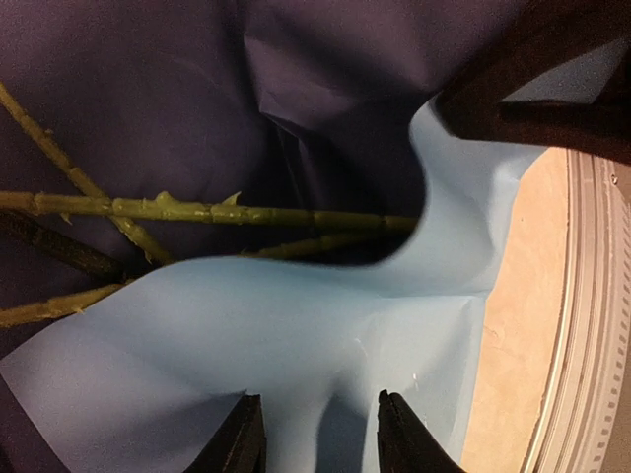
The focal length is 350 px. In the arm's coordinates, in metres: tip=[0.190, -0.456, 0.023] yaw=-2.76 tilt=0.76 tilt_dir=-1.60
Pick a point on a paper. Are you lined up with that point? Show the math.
Paper: at (297, 335)
Going straight down, the gripper lands at: (314, 405)
Gap right in the picture ≈ -0.006 m
Gap up in the picture ≈ 0.023 m
Picture right, in the arm's axes = (cos(yaw), sin(yaw)) = (cos(-2.76), sin(-2.76)) = (-0.928, -0.372)
Picture up, in the arm's axes = (-sin(yaw), cos(yaw)) = (0.372, -0.928)
Move = gap right · picture right + gap up · picture up = -0.006 · (-0.928, -0.372) + 0.023 · (0.372, -0.928) = (0.014, -0.019) m
Target = tip + move = (0.190, -0.456) + (0.014, -0.019) = (0.204, -0.475) m
Distance to move = √(0.014² + (-0.019)²) = 0.024 m
Lined up (within 0.02 m)? 0.024 ≥ 0.02, so no
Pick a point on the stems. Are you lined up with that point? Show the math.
Stems: at (197, 210)
Going straight down, the gripper lands at: (314, 405)
Gap right in the picture ≈ -0.035 m
Gap up in the picture ≈ 0.059 m
Picture right, in the arm's axes = (cos(yaw), sin(yaw)) = (cos(-2.76), sin(-2.76)) = (-0.928, -0.372)
Picture up, in the arm's axes = (-sin(yaw), cos(yaw)) = (0.372, -0.928)
Move = gap right · picture right + gap up · picture up = -0.035 · (-0.928, -0.372) + 0.059 · (0.372, -0.928) = (0.054, -0.042) m
Target = tip + move = (0.190, -0.456) + (0.054, -0.042) = (0.244, -0.498) m
Distance to move = √(0.054² + (-0.042)²) = 0.068 m
Lined up (within 0.02 m)? 0.068 ≥ 0.02, so no
